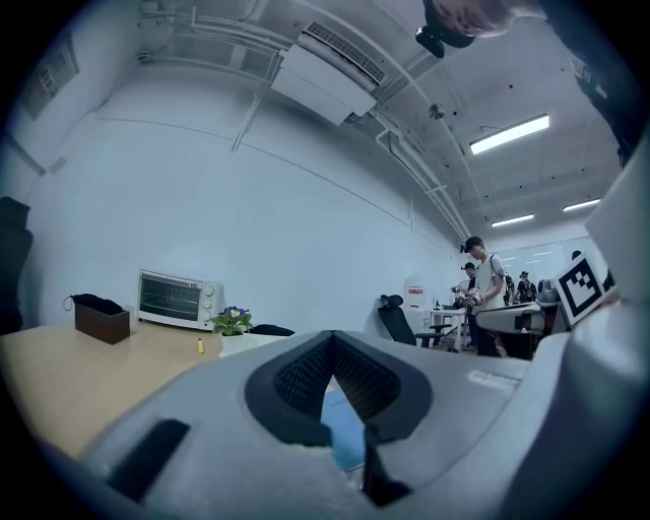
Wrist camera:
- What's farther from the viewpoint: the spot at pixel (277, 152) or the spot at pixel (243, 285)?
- The spot at pixel (277, 152)
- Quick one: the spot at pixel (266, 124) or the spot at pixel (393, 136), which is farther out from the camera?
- The spot at pixel (393, 136)
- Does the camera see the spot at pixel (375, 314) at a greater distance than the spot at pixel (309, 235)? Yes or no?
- Yes
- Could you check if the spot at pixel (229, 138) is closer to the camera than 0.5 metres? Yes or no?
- No
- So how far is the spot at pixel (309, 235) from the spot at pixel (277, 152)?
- 0.809 metres
